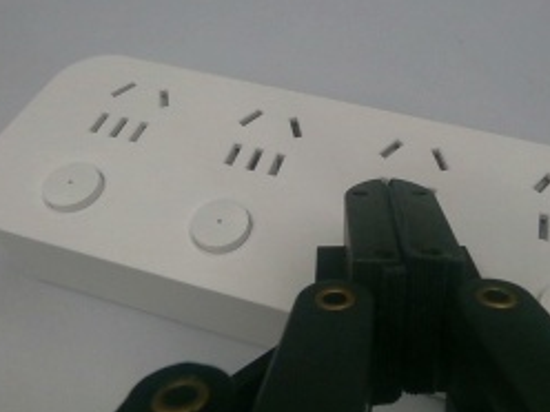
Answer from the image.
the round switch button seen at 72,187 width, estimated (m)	0.015
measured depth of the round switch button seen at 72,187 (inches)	4.9
